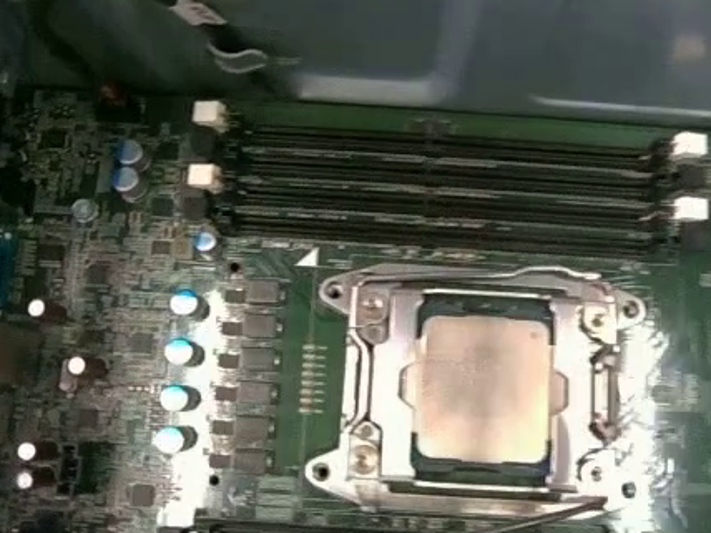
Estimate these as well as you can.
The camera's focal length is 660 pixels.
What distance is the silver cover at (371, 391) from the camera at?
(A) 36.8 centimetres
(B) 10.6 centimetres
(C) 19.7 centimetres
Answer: (C)
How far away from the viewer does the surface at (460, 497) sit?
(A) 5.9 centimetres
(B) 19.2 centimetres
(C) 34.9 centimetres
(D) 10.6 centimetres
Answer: (B)
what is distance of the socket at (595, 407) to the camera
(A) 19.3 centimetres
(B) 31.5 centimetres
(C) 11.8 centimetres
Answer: (A)
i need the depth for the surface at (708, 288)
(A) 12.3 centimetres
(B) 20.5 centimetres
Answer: (B)
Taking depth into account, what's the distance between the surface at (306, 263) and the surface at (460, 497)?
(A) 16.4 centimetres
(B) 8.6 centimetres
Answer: (B)
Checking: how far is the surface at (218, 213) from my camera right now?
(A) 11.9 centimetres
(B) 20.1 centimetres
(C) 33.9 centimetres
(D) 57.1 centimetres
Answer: (B)
